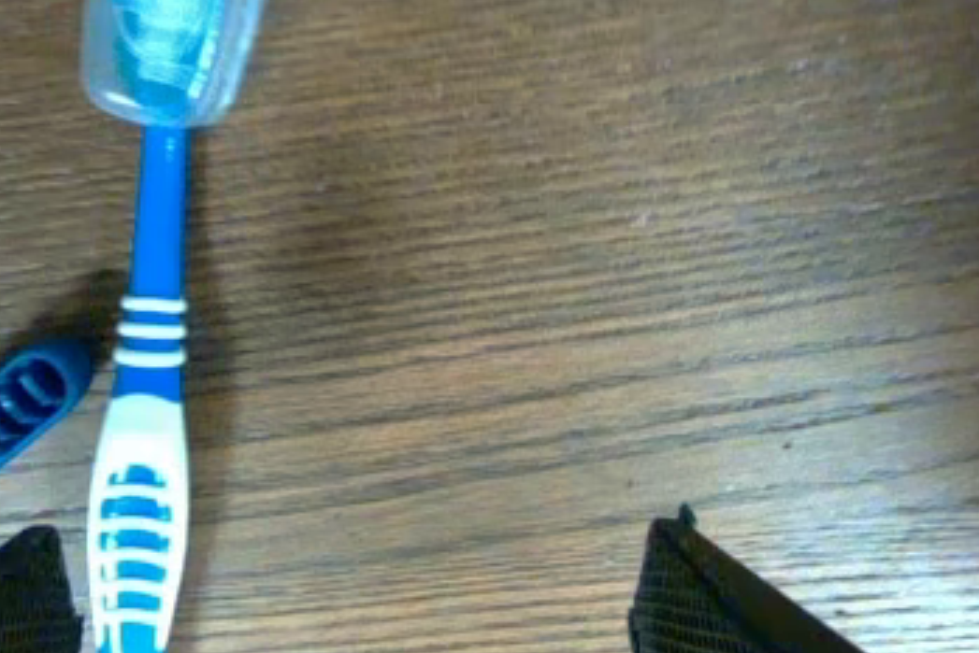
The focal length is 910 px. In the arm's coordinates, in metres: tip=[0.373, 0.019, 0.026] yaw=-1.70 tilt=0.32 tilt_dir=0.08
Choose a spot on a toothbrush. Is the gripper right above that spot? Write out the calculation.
Toothbrush: at (144, 444)
Going straight down, the gripper lands at: (371, 448)
Offset right in the image ≈ -0.029 m
Offset up in the image ≈ 0.005 m
Image right, in the arm's axes = (cos(yaw), sin(yaw)) = (cos(-1.70), sin(-1.70)) = (-0.129, -0.992)
Image up, in the arm's axes = (-sin(yaw), cos(yaw)) = (0.992, -0.129)
Move = offset right · image right + offset up · image up = -0.029 · (-0.129, -0.992) + 0.005 · (0.992, -0.129) = (0.009, 0.028) m
Goal = tip + move = (0.373, 0.019) + (0.009, 0.028) = (0.382, 0.047) m
Length of the move = √(0.009² + 0.028²) = 0.029 m
Lined up (within 0.02 m)? 0.029 ≥ 0.02, so no
